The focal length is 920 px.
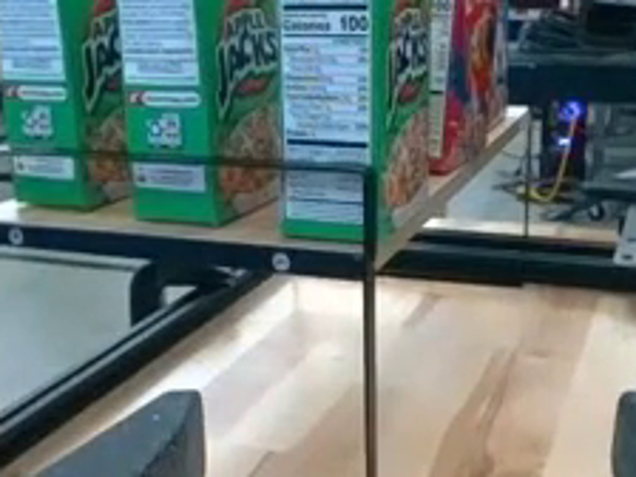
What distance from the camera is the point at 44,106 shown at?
0.415m

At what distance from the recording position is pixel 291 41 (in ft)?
1.144

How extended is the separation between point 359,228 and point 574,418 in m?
0.243

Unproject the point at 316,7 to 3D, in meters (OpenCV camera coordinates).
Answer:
(0.000, -0.085, 0.342)

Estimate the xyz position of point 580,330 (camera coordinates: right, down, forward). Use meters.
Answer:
(0.189, 0.067, 0.656)

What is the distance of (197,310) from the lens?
0.672 m

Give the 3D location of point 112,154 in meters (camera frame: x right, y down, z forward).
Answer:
(-0.088, -0.036, 0.397)

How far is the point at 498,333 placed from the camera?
65.5cm

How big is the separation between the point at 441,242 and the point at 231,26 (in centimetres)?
46.6

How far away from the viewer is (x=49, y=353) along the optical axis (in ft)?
9.099

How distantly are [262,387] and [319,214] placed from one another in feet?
0.807

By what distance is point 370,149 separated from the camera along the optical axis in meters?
0.349

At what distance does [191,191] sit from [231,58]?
58mm

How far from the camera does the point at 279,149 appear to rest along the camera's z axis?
1.233 feet

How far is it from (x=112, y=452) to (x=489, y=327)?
60.2 centimetres

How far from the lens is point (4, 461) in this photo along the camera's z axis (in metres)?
0.492

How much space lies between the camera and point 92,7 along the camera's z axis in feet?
1.317

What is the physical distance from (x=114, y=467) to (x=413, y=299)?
65.8 centimetres

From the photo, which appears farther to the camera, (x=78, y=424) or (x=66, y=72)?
(x=78, y=424)
